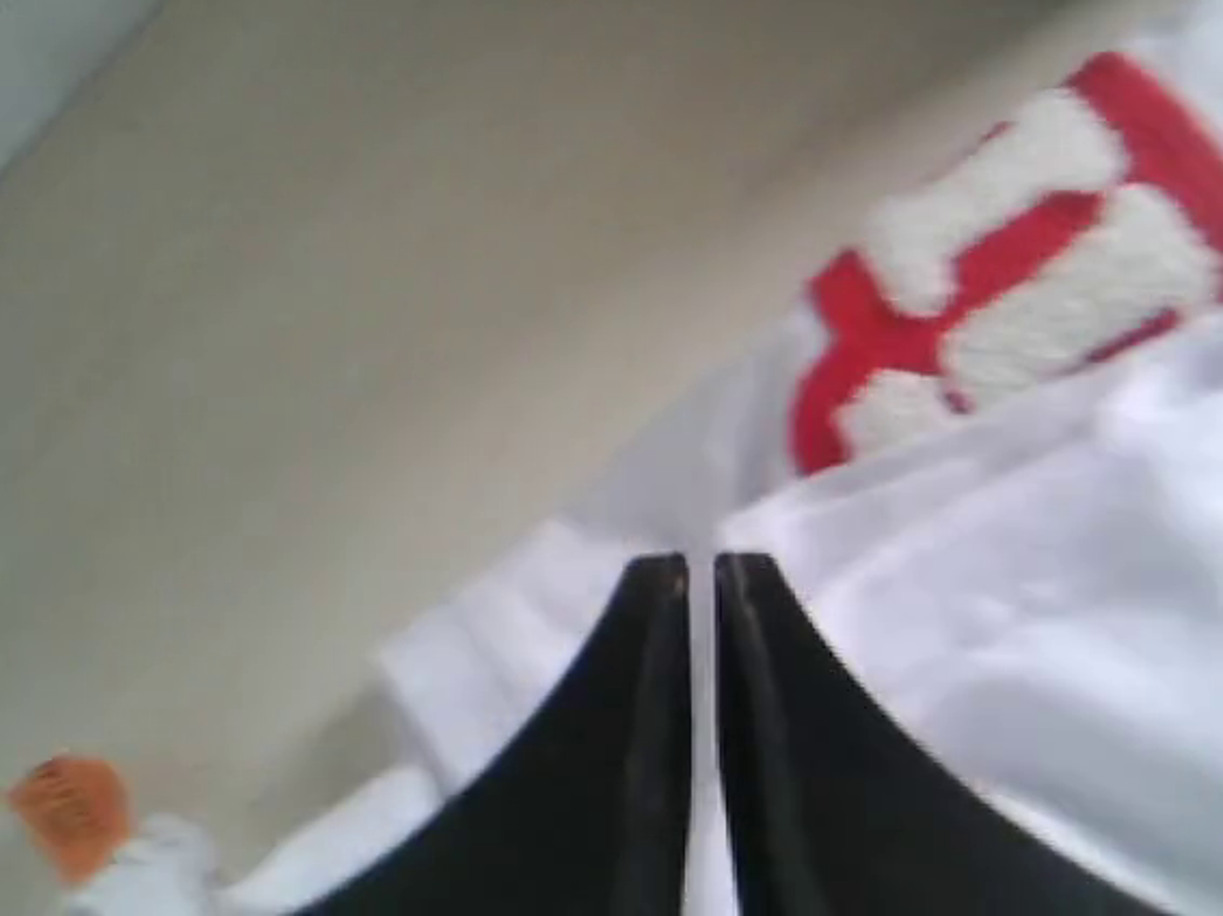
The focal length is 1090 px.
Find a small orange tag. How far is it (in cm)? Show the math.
Position in the image: (65, 809)
Edge pixels: (45, 763), (109, 858)
Size in pixels = sqrt((109 - 45)^2 + (858 - 763)^2) = 115 px
Actual size ≈ 2.6 cm
Depth = focal length * actual size / size in pixels = 1090 * 2.6 / 115 = 24.6 cm
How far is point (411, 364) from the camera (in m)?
0.26
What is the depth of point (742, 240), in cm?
24.5
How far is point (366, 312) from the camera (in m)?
0.27
